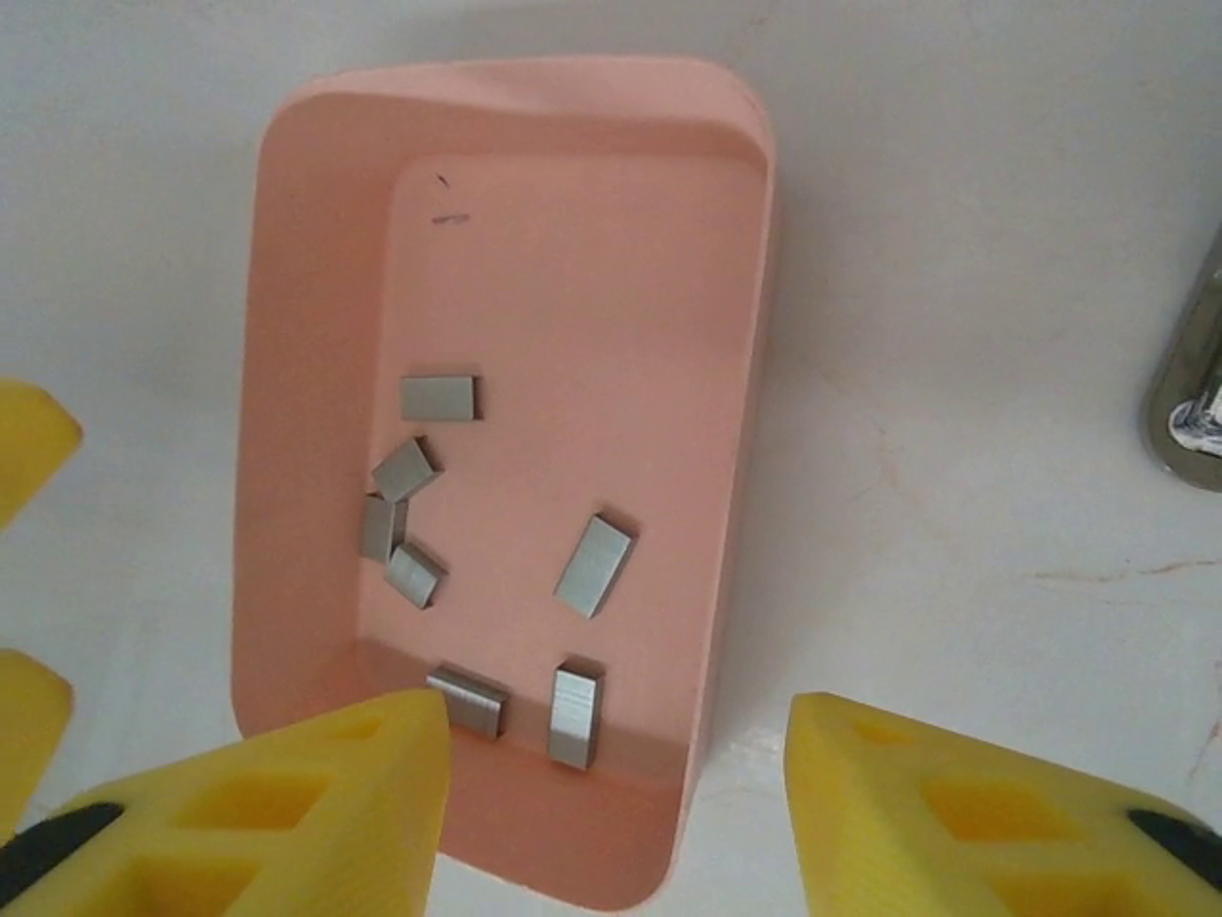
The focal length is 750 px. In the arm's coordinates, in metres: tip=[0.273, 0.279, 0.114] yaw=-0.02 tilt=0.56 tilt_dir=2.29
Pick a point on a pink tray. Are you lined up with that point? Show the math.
Pink tray: pixel (745, 381)
Spot straight below the gripper: (773, 570)
Gap right in the picture ≈ 0.000 m
Gap up in the picture ≈ 0.045 m
Picture right, in the arm's axes = (cos(yaw), sin(yaw)) = (cos(-0.02), sin(-0.02)) = (1.000, -0.020)
Picture up, in the arm's axes = (-sin(yaw), cos(yaw)) = (0.020, 1.000)
Move = gap right × picture right + gap up × picture up = 0.000 × (1.000, -0.020) + 0.045 × (0.020, 1.000) = (0.001, 0.045) m
Target = tip + move = (0.273, 0.279) + (0.001, 0.045) = (0.274, 0.324) m
Distance to move = √(0.001² + 0.045²) = 0.045 m
Lined up (within 0.02 m)? 0.045 ≥ 0.02, so no
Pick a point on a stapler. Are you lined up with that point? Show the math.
Stapler: pixel (1194, 392)
Spot straight below the gripper: (773, 570)
Gap right in the picture ≈ 0.081 m
Gap up in the picture ≈ 0.043 m
Picture right, in the arm's axes = (cos(yaw), sin(yaw)) = (cos(-0.02), sin(-0.02)) = (1.000, -0.020)
Picture up, in the arm's axes = (-sin(yaw), cos(yaw)) = (0.020, 1.000)
Move = gap right × picture right + gap up × picture up = 0.081 × (1.000, -0.020) + 0.043 × (0.020, 1.000) = (0.082, 0.041) m
Target = tip + move = (0.273, 0.279) + (0.082, 0.041) = (0.355, 0.320) m
Distance to move = √(0.082² + 0.041²) = 0.092 m
Lined up (within 0.02 m)? 0.092 ≥ 0.02, so no
